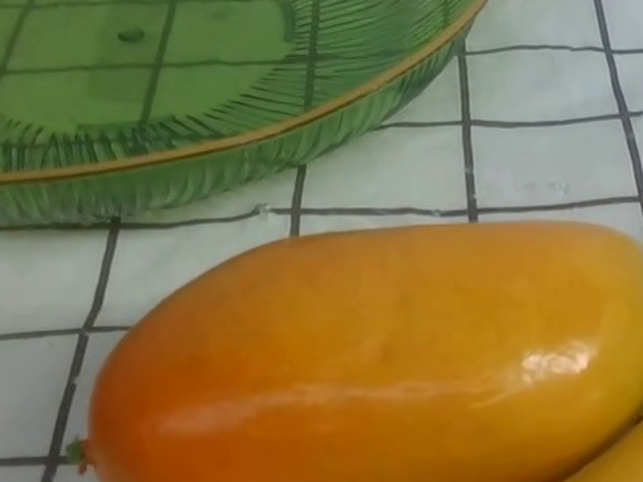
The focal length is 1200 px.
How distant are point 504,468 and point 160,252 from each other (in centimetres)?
14.5

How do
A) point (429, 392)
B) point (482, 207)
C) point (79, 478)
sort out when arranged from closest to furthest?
point (429, 392) < point (79, 478) < point (482, 207)

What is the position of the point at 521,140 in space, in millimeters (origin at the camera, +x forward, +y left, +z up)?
(361, -60, 31)

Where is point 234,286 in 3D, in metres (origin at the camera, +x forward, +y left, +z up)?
(0.248, 0.017, -0.009)

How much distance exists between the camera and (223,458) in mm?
228

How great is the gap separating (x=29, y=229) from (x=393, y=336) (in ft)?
0.52

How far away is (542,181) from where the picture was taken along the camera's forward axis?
346 mm

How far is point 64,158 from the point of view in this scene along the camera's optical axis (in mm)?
377

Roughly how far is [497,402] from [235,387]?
49 mm

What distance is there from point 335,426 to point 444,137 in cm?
16.0

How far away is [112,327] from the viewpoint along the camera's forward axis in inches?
12.74

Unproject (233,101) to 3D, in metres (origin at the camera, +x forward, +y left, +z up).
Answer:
(0.392, 0.027, 0.044)

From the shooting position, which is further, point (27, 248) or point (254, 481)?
point (27, 248)

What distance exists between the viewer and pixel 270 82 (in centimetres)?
39.8

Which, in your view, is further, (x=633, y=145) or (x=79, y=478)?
(x=633, y=145)

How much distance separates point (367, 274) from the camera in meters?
0.24

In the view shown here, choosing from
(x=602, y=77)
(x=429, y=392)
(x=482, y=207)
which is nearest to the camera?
(x=429, y=392)

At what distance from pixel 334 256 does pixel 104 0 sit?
0.23m

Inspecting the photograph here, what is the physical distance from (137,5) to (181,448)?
248 millimetres

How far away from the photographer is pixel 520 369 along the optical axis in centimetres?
22.7

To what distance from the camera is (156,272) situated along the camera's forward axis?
0.34 metres

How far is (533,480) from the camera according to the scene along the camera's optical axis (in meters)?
0.23

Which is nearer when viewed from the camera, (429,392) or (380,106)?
(429,392)
